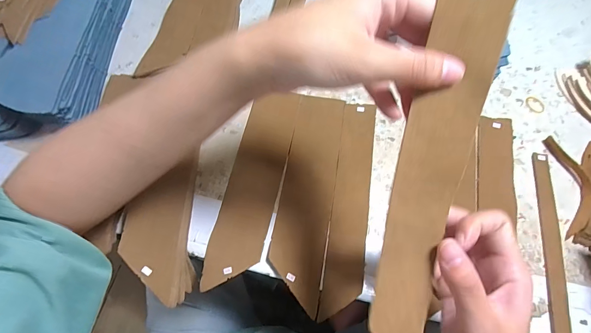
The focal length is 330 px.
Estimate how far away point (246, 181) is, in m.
0.352
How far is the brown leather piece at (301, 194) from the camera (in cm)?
35.2
